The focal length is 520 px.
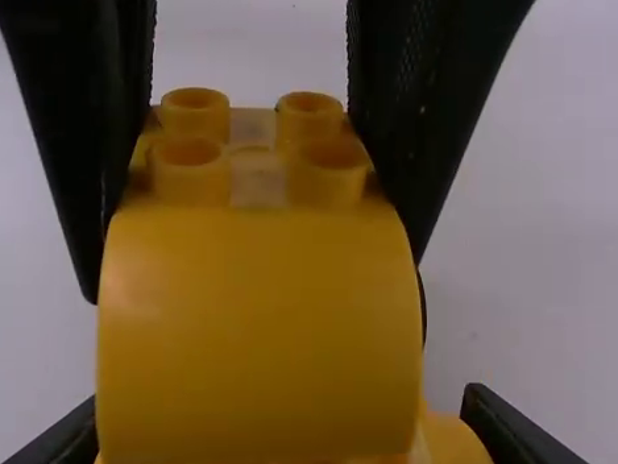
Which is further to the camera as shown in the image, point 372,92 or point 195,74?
point 195,74

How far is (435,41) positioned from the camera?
0.053 meters

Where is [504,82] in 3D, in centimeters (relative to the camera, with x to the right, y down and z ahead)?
(8.2, -6.3, 22.0)

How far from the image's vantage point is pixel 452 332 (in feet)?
0.430

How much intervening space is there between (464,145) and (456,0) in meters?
0.016

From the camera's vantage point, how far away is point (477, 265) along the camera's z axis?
147 millimetres

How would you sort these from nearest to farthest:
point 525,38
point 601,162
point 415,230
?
point 415,230
point 601,162
point 525,38

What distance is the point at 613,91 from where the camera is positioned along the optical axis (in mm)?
217

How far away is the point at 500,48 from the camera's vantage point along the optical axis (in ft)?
0.175

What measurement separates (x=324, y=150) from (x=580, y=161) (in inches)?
5.96

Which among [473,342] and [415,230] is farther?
[473,342]

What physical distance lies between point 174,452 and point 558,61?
0.242m

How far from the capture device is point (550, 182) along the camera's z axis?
174 mm

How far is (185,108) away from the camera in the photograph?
0.228 ft

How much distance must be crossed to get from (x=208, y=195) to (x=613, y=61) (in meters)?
0.244

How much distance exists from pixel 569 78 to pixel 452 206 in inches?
4.21

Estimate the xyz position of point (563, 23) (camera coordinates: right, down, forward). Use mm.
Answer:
(129, -106, 264)

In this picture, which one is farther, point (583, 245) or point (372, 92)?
point (583, 245)

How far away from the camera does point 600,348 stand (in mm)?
129

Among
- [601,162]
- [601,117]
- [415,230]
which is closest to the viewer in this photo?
[415,230]

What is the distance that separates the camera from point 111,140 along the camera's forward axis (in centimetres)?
5.4

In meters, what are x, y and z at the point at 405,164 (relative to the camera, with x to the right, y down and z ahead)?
(0.011, -0.008, 0.061)

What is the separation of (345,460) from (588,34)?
0.265 meters
